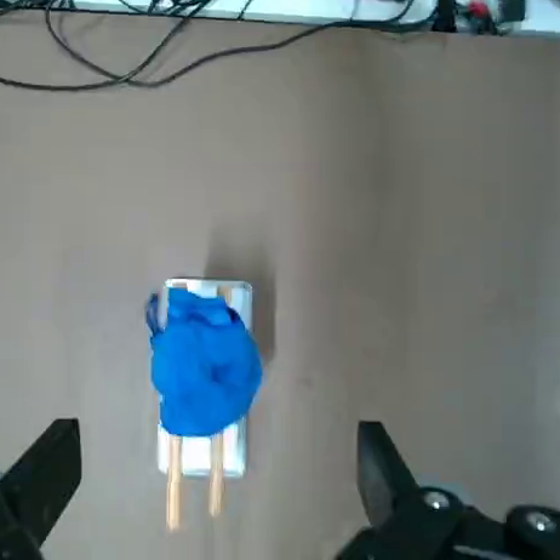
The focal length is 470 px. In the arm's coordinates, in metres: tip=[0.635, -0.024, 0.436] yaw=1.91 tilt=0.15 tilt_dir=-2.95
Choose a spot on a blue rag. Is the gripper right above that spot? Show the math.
Blue rag: pixel (205, 366)
Spot straight below the gripper: (239, 321)
Error right in the image ≈ -0.028 m
Error up in the image ≈ -0.026 m
Image right, in the arm's axes = (cos(yaw), sin(yaw)) = (cos(1.91), sin(1.91)) = (-0.333, 0.943)
Image up, in the arm's axes = (-sin(yaw), cos(yaw)) = (-0.943, -0.333)
Move = error right * image right + error up * image up = -0.028 * (-0.333, 0.943) + (-0.026) * (-0.943, -0.333) = (0.034, -0.018) m
Goal = tip + move = (0.635, -0.024) + (0.034, -0.018) = (0.669, -0.042) m
Distance to move = sqrt(0.034^2 + (-0.018)^2) = 0.038 m
Lined up (within 0.02 m)? 0.038 >= 0.02, so no
